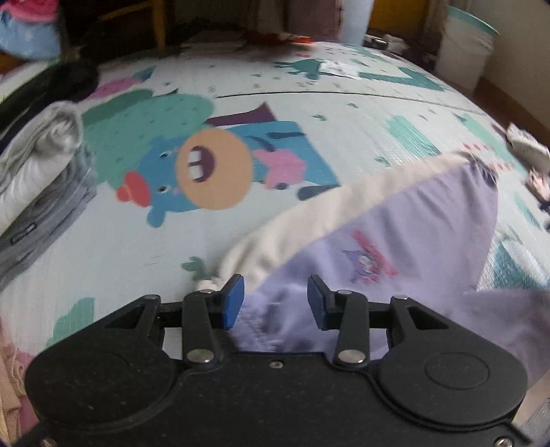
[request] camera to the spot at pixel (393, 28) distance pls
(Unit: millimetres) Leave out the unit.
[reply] 1206
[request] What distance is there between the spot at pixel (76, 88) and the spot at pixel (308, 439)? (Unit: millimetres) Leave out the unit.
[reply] 303
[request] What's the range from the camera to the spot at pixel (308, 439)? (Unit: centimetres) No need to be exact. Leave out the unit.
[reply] 4
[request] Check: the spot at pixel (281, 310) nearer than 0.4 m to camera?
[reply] Yes
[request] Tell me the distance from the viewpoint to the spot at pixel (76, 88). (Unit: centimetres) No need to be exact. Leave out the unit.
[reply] 17
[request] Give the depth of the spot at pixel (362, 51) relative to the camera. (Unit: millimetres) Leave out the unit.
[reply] 942
